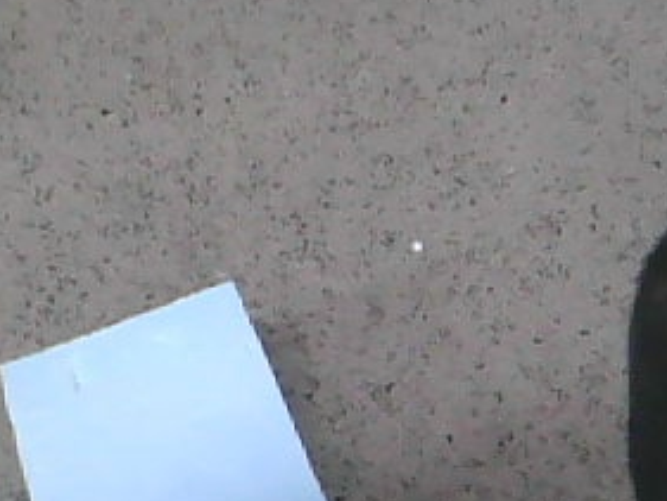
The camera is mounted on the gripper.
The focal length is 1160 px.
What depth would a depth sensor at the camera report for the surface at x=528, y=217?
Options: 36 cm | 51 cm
36 cm
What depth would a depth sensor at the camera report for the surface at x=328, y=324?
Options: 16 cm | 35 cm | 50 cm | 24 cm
35 cm
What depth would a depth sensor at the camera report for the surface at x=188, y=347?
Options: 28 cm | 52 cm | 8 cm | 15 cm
28 cm
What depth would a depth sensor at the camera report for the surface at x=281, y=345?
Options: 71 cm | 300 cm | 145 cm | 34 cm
34 cm
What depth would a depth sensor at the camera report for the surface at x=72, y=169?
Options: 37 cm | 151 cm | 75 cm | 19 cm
37 cm
